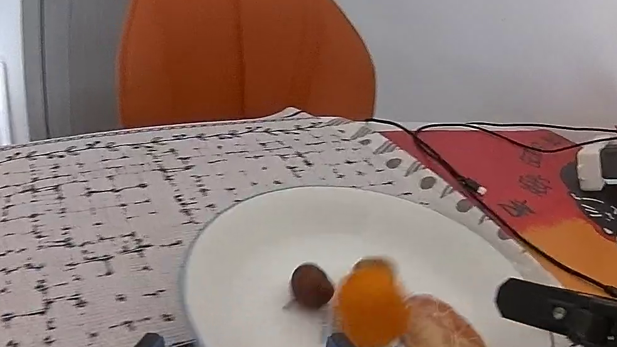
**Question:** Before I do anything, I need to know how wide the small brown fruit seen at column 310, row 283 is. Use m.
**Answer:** approx. 0.022 metres

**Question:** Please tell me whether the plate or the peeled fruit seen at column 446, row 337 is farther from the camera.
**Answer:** the plate

